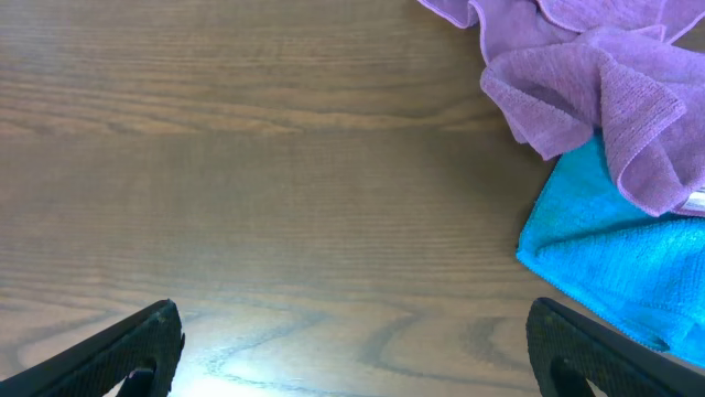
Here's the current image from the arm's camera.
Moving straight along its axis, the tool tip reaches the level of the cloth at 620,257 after 0.190 m.
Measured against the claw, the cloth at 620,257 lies right.
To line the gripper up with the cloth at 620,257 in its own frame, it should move 0.236 m right and 0.105 m down.
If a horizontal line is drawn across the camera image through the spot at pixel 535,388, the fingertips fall above it.
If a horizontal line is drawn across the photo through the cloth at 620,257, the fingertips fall below it.
